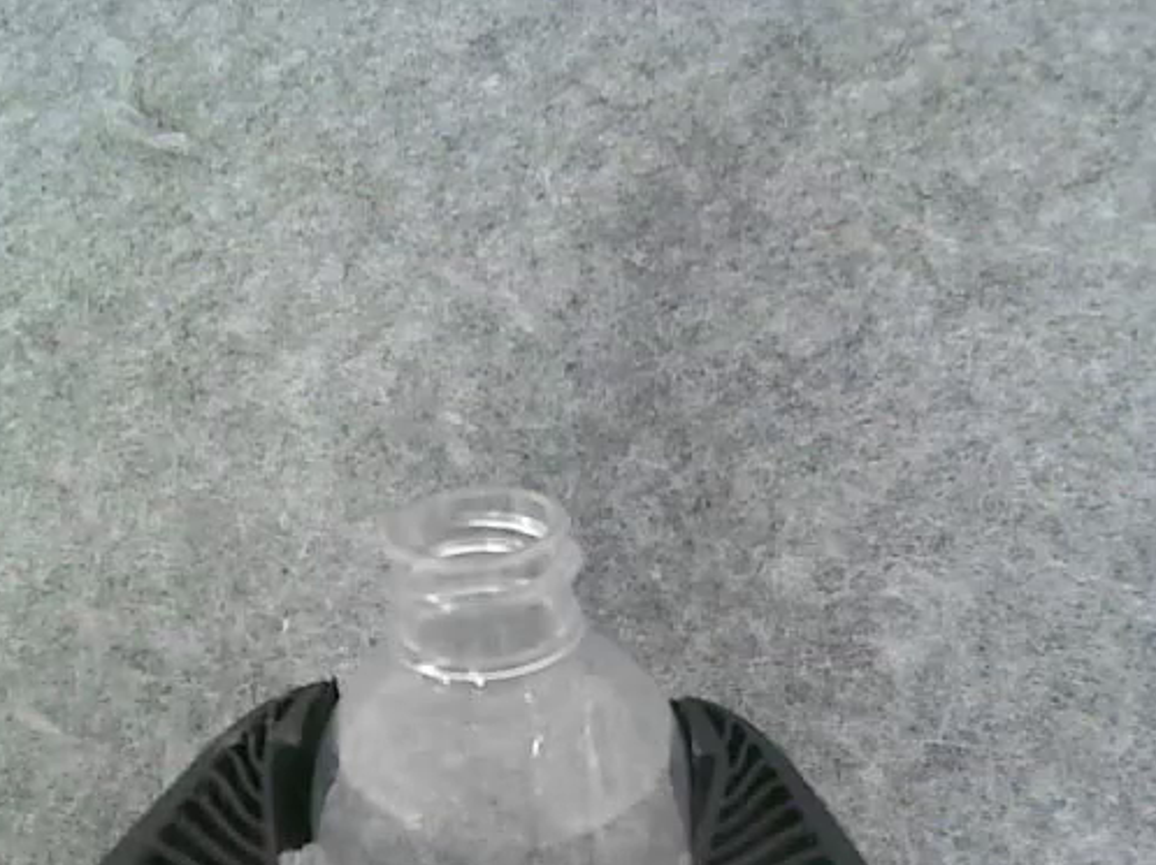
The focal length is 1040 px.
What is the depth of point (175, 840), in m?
0.104
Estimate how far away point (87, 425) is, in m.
0.229
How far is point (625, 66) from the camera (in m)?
0.235
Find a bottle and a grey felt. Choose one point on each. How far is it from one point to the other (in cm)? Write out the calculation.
Bottle: at (502, 803), depth ≈ 12.0 cm
Grey felt: at (857, 304), depth ≈ 21.3 cm
Gap in the image plane ≈ 10.5 cm
Depth gap = 21.3 − 12.0 = 9.3 cm
Total distance = √(gap in the image plane² + depth gap²) = √(10.5² + 9.3²) = 14.0 cm
